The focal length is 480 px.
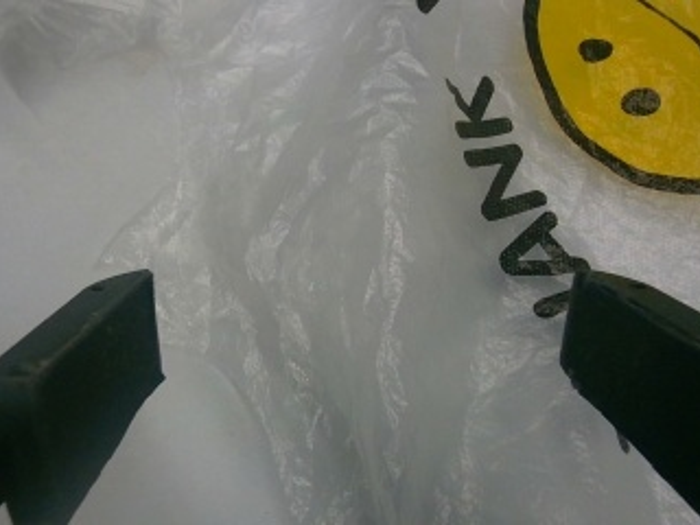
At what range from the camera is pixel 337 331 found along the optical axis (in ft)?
0.50

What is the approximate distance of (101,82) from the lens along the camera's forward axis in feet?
0.65

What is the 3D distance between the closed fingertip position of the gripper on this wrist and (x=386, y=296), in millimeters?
45

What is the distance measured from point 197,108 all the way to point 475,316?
0.13m

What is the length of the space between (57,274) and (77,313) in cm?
10.8

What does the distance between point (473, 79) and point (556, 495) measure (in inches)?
5.79

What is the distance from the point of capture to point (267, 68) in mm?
196

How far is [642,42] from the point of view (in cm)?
19.0

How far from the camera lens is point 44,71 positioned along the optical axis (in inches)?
7.91

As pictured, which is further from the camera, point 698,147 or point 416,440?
point 698,147

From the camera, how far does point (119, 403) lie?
80 millimetres

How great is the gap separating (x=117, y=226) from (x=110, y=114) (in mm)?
53

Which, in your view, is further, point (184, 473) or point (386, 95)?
point (386, 95)

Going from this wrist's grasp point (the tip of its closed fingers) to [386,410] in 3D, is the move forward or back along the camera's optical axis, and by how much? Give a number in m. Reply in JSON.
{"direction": "forward", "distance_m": 0.031}

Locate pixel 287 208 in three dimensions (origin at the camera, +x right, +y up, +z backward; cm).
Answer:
(-2.3, 1.9, -17.1)

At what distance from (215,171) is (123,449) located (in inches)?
3.97

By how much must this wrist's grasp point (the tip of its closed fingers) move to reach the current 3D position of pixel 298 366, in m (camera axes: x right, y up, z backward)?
(-0.018, -0.026, -0.037)

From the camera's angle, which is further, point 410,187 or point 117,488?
point 410,187

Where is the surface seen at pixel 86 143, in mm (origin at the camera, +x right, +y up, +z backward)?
(-107, 48, -185)

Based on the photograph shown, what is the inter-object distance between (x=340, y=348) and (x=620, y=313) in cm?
8.5

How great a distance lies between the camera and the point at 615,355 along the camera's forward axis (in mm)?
87

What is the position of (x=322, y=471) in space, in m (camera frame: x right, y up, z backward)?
(-0.008, -0.061, -0.138)

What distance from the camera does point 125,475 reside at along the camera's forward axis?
139 millimetres

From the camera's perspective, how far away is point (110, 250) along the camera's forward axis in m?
0.17

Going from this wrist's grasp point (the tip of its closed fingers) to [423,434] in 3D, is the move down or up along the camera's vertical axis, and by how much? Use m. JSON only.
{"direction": "down", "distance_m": 0.044}
